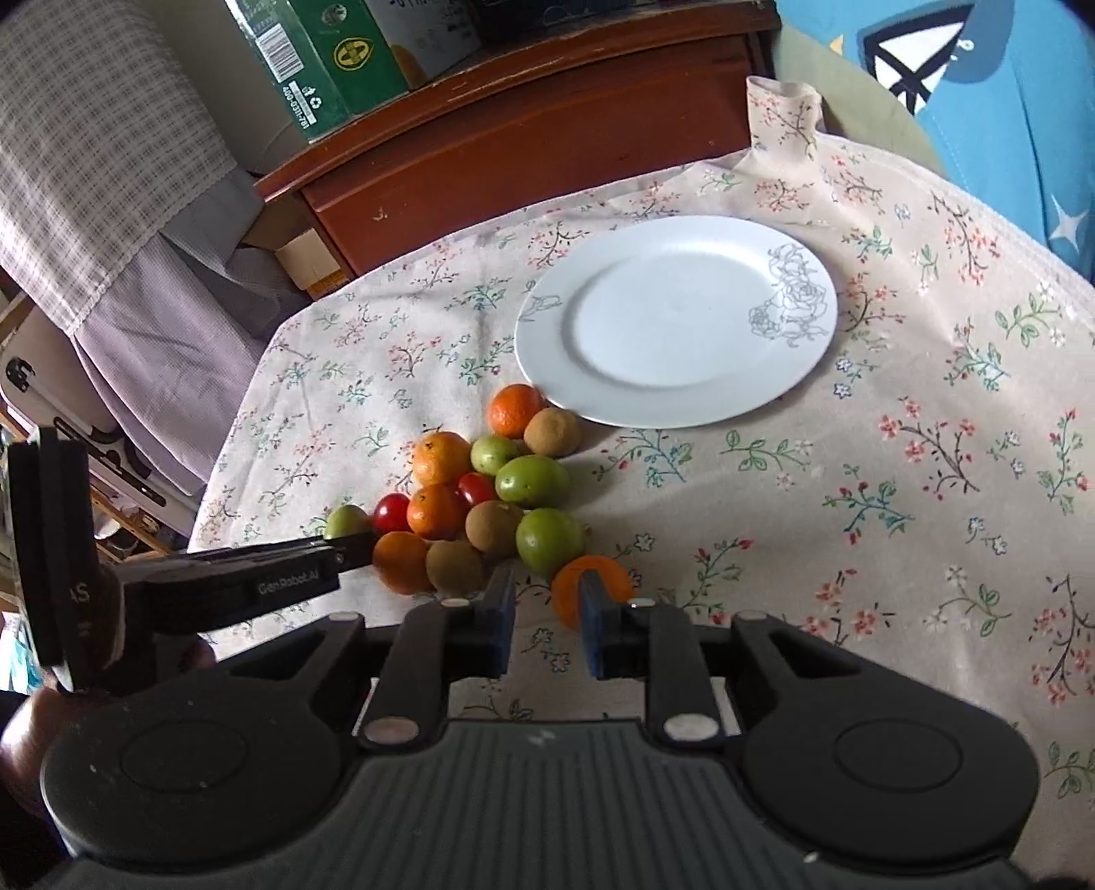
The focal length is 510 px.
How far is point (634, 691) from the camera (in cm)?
18.4
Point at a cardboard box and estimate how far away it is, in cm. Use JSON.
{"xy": [336, 60], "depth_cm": 29.6}
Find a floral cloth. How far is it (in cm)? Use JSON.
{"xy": [907, 505], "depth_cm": 18.1}
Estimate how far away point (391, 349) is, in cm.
40.4
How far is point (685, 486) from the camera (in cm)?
23.4
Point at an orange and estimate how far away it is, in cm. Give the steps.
Location: (401, 551)
Edges: (398, 531), (404, 594)
Apparent size = √((404 − 398)² + (594 − 531)²) = 63 px
Real size ≈ 3.2 cm
Depth = focal length × real size / apparent size = 510 × 3.2 / 63 = 25.9 cm
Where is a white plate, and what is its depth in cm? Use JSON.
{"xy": [678, 320], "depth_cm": 29.8}
